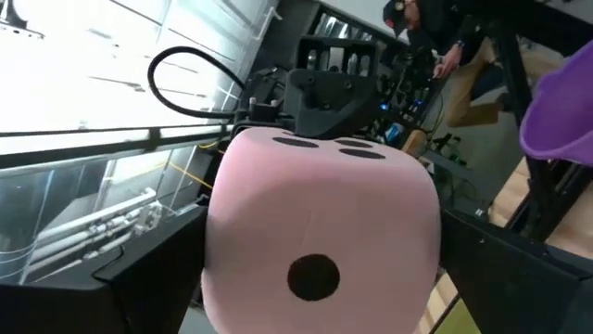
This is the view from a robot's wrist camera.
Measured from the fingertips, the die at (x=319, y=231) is 19 mm away.
